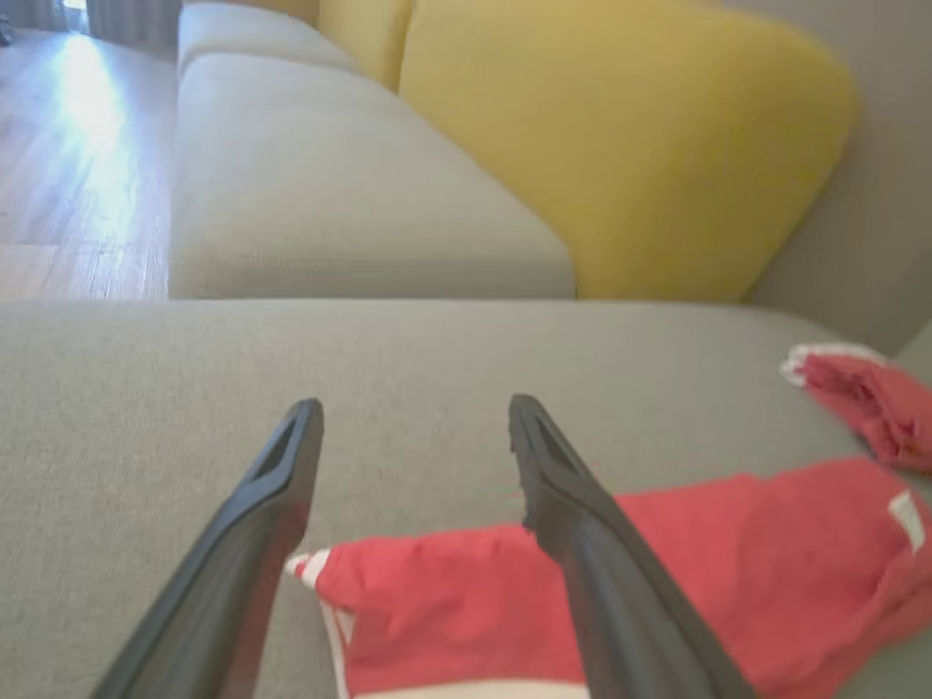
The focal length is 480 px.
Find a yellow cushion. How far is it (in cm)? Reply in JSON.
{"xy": [656, 115], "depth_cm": 63.3}
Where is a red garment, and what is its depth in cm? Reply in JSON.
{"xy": [815, 564], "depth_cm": 26.0}
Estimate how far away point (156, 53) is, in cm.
264.6
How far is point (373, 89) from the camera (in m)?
1.243
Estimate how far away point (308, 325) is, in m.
0.390
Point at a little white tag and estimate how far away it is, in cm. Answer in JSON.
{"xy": [902, 508], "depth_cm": 29.2}
